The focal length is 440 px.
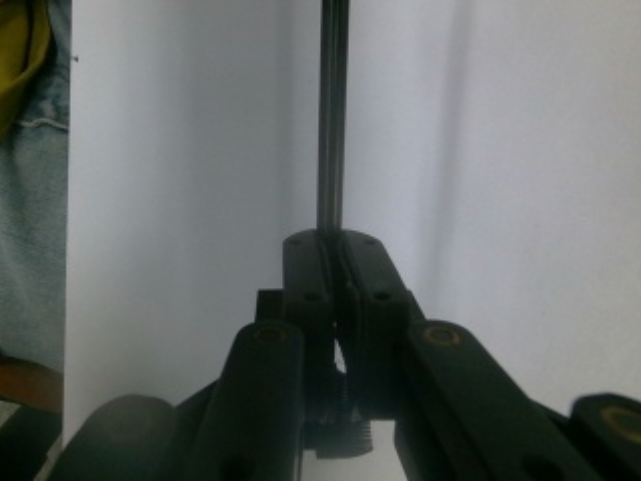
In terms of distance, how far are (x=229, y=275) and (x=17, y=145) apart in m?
0.161

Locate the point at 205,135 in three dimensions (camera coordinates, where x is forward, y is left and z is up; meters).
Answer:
(0.161, 0.044, 0.040)

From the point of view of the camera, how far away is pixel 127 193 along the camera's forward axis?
0.165m

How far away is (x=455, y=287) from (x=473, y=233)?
2.1 cm

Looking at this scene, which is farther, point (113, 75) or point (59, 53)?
point (59, 53)

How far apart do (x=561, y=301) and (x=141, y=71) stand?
178 mm

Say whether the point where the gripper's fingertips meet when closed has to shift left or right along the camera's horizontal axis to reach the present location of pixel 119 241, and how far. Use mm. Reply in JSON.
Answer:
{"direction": "left", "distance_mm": 81}

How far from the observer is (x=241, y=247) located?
167 mm

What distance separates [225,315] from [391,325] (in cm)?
10.8

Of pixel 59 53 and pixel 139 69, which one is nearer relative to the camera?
pixel 139 69

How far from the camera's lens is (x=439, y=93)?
156 millimetres

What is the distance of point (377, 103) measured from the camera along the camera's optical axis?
158mm

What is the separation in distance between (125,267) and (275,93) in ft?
0.295

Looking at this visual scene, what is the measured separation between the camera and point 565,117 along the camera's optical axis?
6.14 inches

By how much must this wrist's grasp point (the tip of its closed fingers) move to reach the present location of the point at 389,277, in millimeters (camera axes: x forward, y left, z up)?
(-28, -12, -1)

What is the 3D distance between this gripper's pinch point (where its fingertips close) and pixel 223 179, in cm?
7.0

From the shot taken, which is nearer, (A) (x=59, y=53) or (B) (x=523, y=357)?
(B) (x=523, y=357)

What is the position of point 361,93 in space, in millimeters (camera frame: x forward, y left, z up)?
(158, -14, 53)

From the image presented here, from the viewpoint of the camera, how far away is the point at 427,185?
0.161 m

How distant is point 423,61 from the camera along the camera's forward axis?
15.5 cm

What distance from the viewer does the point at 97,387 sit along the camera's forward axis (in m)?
0.176

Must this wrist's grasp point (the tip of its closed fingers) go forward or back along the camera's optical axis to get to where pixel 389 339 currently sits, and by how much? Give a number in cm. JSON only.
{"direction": "back", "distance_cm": 3.6}

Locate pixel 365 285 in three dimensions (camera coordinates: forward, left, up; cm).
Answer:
(8.1, -0.8, -0.8)

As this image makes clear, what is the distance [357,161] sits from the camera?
0.161 m

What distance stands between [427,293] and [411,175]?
0.146 feet
